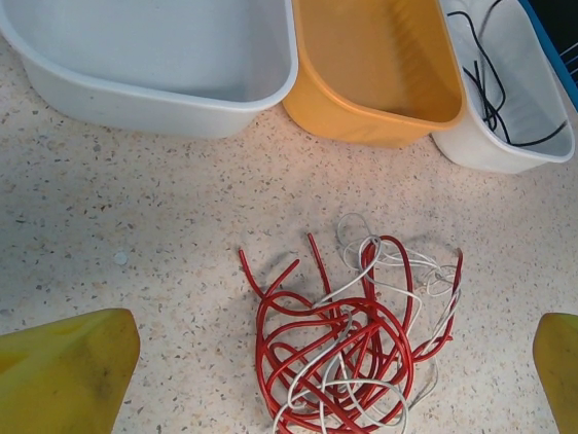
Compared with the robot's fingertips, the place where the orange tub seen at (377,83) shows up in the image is higher.
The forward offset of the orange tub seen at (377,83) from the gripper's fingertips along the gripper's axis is 33.2 cm.
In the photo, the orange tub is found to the right of the gripper.
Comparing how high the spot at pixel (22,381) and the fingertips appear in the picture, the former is lower.
